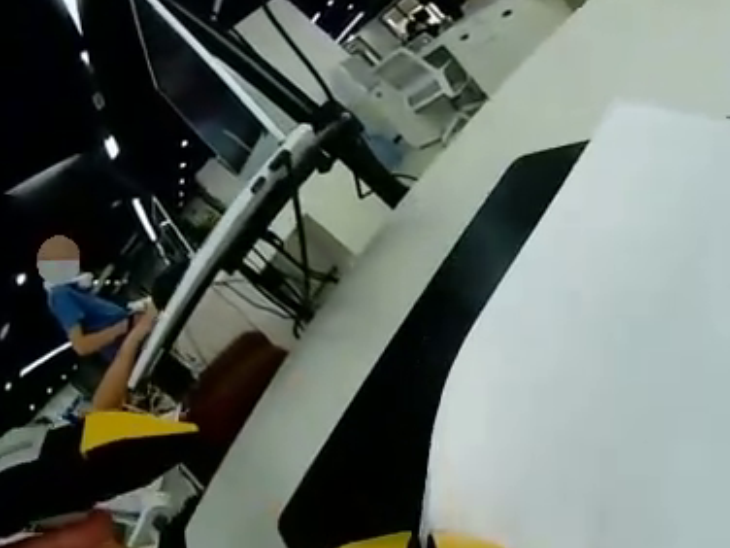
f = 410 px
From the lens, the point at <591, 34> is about four hundred forty-three millimetres away.
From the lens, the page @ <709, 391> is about eighty-six millimetres away.
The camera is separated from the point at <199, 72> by three hundred thirty millimetres.
